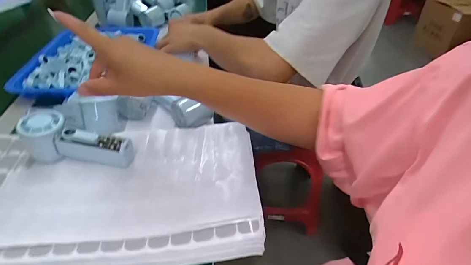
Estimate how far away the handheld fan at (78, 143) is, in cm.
41.1
